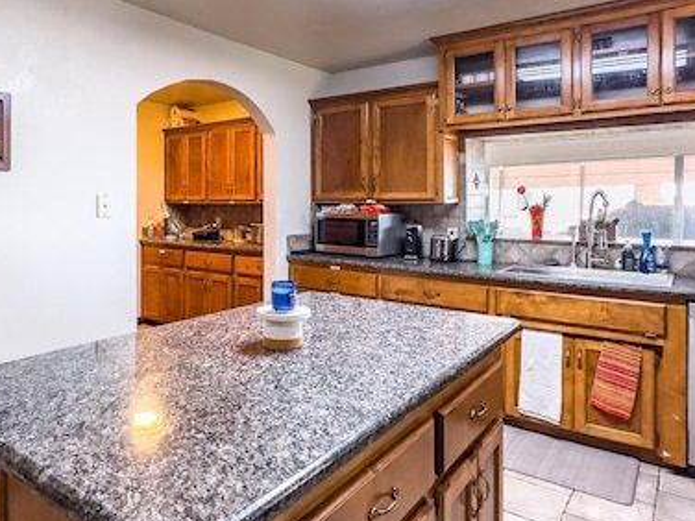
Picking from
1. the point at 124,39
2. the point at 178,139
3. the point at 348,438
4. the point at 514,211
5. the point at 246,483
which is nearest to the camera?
the point at 246,483

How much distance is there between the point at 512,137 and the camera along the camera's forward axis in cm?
353

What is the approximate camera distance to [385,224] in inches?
144

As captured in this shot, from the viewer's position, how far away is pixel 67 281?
7.96ft

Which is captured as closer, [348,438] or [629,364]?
[348,438]

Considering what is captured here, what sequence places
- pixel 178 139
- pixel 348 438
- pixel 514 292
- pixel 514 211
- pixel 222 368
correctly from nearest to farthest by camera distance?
1. pixel 348 438
2. pixel 222 368
3. pixel 514 292
4. pixel 514 211
5. pixel 178 139

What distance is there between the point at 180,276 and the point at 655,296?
370 centimetres

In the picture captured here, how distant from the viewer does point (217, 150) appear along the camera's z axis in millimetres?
4912

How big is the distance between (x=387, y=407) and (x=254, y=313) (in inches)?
35.3

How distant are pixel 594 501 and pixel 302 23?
273 centimetres

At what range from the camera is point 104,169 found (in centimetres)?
252

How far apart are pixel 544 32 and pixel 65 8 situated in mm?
2487

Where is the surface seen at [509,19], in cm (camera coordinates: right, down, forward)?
(89, -136, 293)

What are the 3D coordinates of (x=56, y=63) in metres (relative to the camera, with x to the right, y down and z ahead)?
(-1.34, -0.91, 2.25)

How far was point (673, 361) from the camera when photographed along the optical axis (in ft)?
8.68

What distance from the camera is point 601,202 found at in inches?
130

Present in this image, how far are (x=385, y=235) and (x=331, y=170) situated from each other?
67 centimetres

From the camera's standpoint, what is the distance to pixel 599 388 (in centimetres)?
281

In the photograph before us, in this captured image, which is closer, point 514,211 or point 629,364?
point 629,364

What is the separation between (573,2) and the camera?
2.70 metres

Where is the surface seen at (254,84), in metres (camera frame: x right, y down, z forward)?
(-0.63, -1.18, 3.39)

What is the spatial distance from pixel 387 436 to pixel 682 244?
2691 mm

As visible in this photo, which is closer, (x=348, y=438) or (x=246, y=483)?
(x=246, y=483)
